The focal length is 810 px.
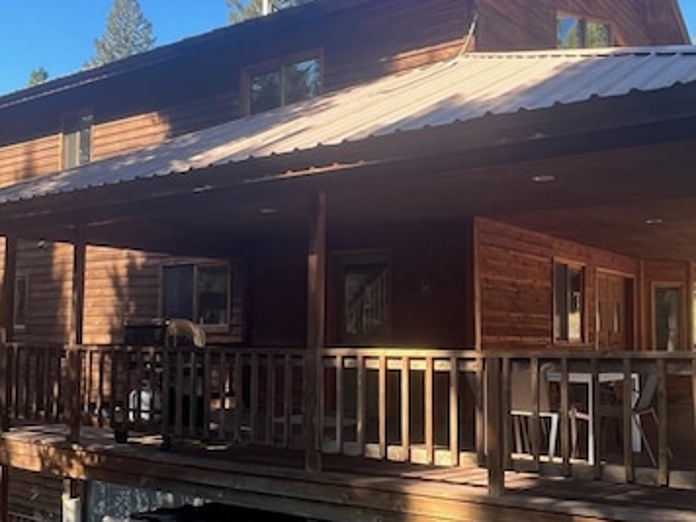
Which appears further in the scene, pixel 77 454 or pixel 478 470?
pixel 77 454

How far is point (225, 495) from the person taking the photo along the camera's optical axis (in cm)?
720

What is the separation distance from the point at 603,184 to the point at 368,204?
2.32m

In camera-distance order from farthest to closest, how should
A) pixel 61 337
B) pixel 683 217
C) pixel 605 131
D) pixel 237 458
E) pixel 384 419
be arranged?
pixel 61 337
pixel 683 217
pixel 237 458
pixel 384 419
pixel 605 131

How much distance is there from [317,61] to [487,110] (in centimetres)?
623

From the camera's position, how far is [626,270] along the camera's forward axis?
13.9 m

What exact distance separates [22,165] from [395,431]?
9.92m

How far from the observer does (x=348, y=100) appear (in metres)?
8.83

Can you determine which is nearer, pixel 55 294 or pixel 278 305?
pixel 278 305

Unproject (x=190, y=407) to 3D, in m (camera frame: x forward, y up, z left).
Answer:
(7.66, -1.38, 1.48)

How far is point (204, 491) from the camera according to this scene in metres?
7.35

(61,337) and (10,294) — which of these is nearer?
(10,294)

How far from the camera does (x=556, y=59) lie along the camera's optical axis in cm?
733

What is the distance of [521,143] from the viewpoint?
5410 mm

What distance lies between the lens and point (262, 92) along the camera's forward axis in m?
12.0

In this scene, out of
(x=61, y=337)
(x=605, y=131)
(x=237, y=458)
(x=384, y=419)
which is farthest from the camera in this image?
(x=61, y=337)

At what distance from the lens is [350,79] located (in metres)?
11.0

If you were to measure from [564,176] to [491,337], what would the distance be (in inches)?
136

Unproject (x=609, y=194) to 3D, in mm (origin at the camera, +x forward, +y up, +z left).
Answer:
(7309, 599, -2353)

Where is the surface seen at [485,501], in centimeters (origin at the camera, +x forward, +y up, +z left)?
(556, -166, -95)

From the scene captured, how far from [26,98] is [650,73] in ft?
41.0

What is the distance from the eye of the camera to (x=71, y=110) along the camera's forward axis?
48.7 ft

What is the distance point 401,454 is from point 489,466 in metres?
0.74
